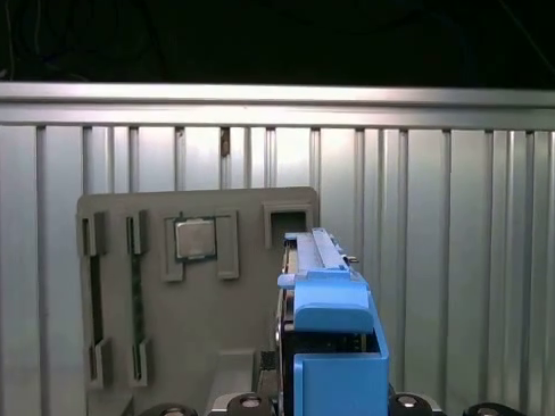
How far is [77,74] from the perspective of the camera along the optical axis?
1.231 metres

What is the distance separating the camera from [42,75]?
1.232 m

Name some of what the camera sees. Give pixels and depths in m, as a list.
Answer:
- processor chip [196,239]: 0.385 m
- grey fixture tray [160,373]: 0.400 m
- disk [324,356]: 0.105 m

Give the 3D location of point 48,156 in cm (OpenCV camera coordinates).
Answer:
(-20.0, -4.5, 39.7)

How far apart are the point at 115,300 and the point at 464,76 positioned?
117.1cm

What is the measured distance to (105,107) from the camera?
396 millimetres

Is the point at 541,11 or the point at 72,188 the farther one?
the point at 541,11

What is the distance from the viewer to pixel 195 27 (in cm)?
122.0

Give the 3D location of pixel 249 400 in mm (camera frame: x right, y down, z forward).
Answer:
(-7, 48, 114)

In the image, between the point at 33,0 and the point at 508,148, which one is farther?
the point at 33,0

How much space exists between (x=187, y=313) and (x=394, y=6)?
112.6 centimetres

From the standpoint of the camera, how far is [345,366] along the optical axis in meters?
0.103

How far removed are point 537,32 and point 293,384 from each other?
1.455 meters

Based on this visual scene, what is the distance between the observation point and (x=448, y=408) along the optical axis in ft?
1.359

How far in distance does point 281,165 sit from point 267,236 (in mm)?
66

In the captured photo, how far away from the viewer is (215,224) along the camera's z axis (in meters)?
0.388

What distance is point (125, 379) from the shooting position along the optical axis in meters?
0.397
